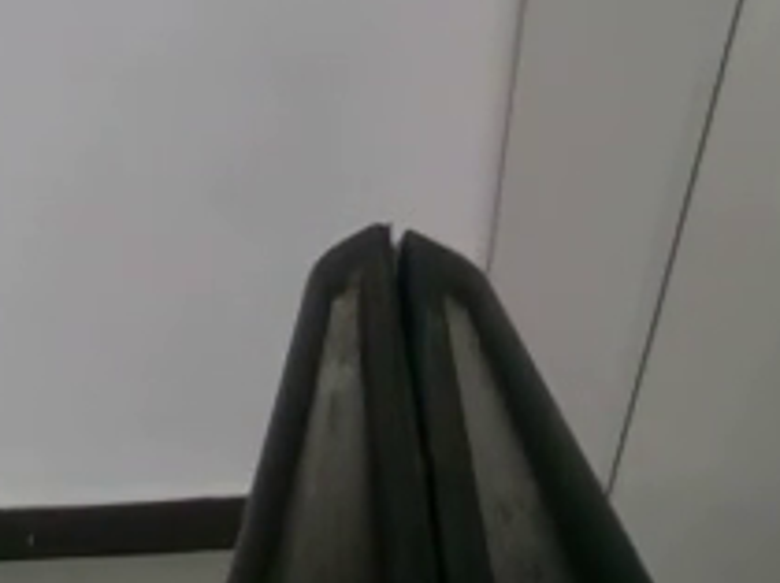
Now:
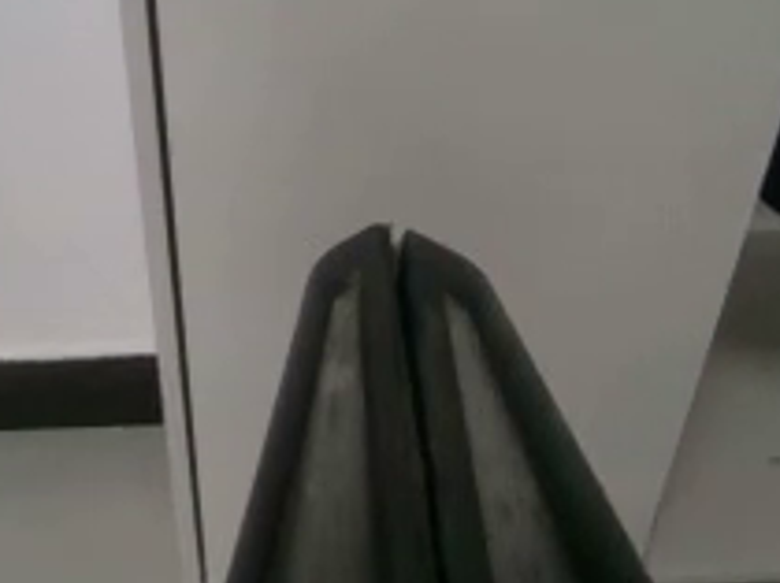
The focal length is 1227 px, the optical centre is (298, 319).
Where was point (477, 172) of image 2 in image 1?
out of view
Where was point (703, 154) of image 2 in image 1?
out of view
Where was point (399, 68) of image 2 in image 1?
out of view
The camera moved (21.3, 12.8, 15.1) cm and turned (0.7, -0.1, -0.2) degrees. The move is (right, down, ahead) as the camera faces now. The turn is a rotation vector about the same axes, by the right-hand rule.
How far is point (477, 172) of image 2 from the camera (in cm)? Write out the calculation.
Match in image 1: out of view, so can't triangulate
Depth ≈ 45.6 cm
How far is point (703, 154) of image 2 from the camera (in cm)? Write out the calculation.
Match in image 1: out of view, so can't triangulate
Depth ≈ 46.2 cm
